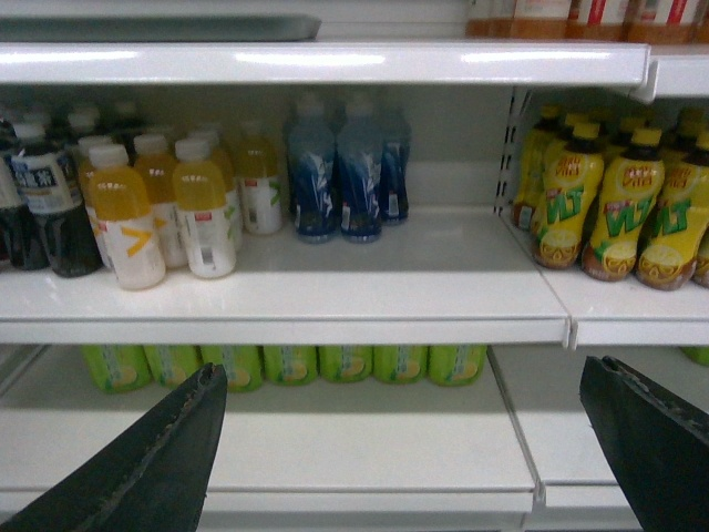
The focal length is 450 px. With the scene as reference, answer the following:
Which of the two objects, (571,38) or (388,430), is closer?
(571,38)

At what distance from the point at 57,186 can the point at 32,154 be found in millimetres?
44

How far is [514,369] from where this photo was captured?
2.706 ft

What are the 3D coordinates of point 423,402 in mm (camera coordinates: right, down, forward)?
(104, 221, 760)

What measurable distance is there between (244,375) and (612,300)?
0.569m

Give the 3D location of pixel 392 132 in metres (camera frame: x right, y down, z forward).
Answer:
(0.045, -0.218, 0.681)

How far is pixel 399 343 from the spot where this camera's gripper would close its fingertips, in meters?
0.444

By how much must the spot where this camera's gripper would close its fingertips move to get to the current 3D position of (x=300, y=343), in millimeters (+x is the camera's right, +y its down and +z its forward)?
(-86, 62, 444)

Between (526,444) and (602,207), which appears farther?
(526,444)

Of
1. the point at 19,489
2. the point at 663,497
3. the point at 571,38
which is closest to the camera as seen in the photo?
the point at 663,497

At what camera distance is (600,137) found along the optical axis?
1.914 feet

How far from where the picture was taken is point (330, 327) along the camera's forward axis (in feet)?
1.765

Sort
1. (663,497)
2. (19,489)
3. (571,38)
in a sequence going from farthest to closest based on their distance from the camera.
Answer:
(19,489) > (571,38) > (663,497)

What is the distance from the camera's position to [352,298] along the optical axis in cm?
57.7

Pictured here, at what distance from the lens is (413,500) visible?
0.624 m

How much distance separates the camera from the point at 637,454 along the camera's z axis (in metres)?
0.083

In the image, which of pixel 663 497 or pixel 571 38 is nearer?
pixel 663 497

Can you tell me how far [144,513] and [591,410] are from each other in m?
0.089

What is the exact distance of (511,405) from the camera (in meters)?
0.752

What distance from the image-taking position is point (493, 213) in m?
0.817

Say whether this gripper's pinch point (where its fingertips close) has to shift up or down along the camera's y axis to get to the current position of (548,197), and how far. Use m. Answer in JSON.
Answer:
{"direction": "up", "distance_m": 0.128}

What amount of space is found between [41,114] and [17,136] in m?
0.067

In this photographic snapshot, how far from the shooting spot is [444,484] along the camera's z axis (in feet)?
2.064

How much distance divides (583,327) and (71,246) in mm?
676

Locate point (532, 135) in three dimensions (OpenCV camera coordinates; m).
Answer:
(0.268, -0.220, 0.700)

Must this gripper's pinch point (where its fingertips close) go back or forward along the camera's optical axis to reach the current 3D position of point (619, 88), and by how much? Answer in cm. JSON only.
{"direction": "forward", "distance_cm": 30.5}

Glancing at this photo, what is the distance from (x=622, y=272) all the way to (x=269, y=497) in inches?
22.84
